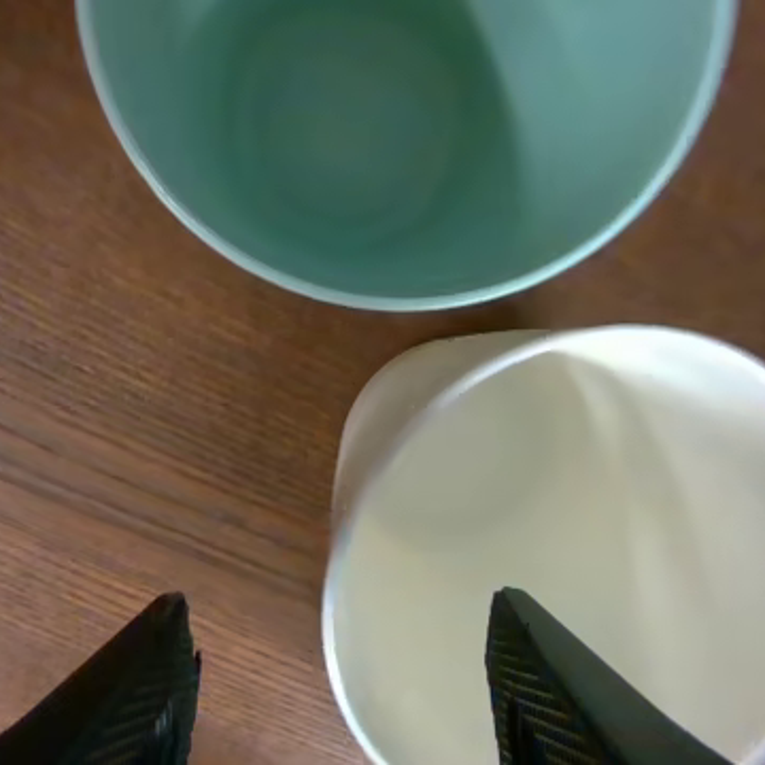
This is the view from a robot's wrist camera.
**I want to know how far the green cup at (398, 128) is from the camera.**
164 mm

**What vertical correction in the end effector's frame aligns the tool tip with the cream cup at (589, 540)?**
down by 38 mm

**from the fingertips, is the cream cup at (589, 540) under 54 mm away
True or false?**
false

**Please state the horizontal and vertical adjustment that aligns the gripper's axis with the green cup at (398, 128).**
right by 12 mm, up by 55 mm

